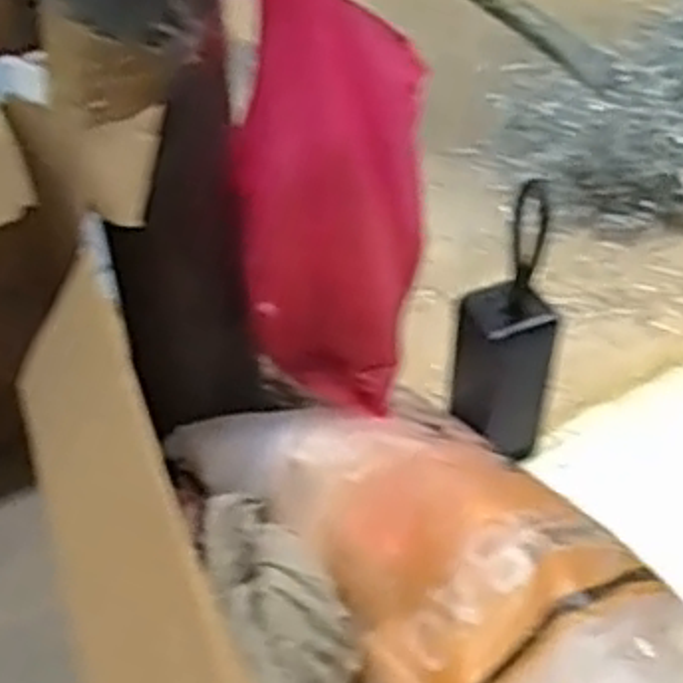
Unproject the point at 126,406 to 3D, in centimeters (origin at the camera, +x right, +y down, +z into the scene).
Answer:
(-9.4, 2.8, 47.9)

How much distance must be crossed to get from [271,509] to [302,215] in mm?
174

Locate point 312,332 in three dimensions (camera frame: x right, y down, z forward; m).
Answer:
(-0.016, -0.005, 0.627)

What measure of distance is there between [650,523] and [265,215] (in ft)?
1.145

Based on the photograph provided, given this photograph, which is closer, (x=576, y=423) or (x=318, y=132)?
(x=318, y=132)

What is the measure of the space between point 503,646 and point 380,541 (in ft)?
0.333

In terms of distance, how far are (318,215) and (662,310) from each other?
1.313 ft

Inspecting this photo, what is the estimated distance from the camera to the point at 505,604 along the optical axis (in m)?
0.551

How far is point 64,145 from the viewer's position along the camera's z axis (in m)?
0.575

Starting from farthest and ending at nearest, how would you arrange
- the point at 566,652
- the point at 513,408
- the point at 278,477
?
the point at 513,408, the point at 278,477, the point at 566,652

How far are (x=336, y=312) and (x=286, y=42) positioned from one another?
0.491ft

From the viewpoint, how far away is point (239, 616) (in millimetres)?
573

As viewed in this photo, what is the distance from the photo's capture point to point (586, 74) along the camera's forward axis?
100.0 cm

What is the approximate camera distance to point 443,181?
1.017 m

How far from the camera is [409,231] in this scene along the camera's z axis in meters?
0.671

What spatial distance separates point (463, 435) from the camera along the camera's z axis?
2.209 feet

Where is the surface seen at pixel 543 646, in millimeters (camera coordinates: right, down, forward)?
(96, 146, 527)

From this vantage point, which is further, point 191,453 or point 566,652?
point 191,453

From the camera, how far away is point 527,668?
525mm

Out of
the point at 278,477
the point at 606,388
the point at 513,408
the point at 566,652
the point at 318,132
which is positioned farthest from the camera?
the point at 606,388

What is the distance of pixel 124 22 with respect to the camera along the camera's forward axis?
1.726ft

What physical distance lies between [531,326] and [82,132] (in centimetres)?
30.5

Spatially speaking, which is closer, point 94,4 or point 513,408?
point 94,4
